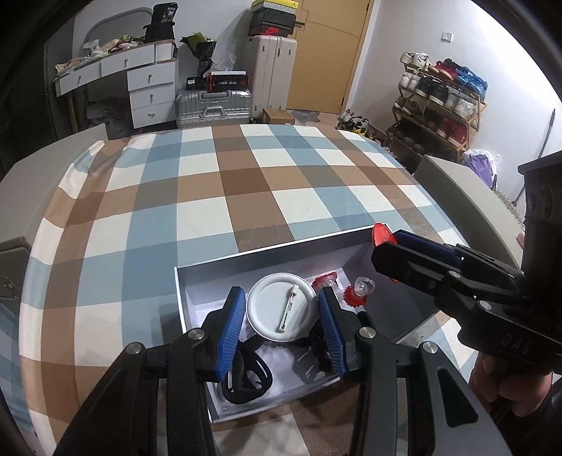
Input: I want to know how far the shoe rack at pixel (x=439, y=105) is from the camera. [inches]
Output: 37.5in
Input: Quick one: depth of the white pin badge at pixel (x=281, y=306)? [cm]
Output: 11.7cm
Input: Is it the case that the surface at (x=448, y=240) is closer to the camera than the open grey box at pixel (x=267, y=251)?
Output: no
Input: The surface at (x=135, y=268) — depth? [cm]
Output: 18.1cm
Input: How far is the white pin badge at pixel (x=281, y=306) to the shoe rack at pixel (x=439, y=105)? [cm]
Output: 157.6cm
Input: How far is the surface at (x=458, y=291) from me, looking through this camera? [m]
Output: 0.072m
